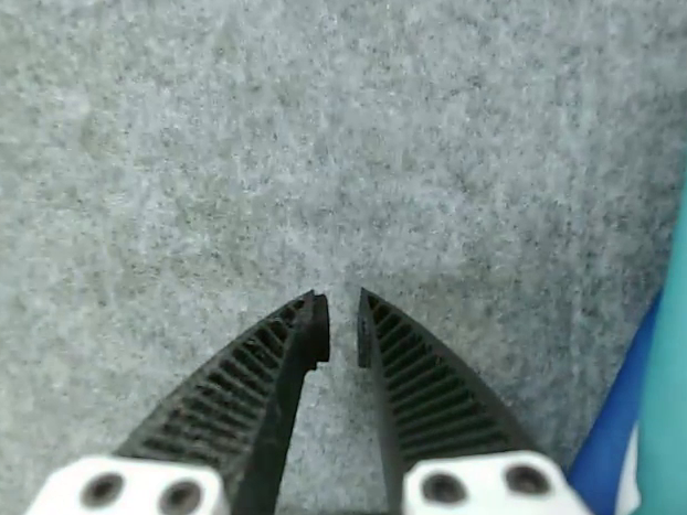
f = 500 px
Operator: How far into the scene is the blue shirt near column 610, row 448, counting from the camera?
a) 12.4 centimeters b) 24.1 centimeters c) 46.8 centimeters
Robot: a)
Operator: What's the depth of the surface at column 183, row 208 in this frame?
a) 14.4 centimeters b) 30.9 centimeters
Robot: a)
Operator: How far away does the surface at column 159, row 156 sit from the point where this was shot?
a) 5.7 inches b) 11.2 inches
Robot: a)
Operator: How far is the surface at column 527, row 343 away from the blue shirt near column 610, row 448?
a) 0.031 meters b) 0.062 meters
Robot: a)
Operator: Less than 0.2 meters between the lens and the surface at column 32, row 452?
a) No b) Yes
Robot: b)
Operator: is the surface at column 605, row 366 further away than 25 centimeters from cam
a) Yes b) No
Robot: b)
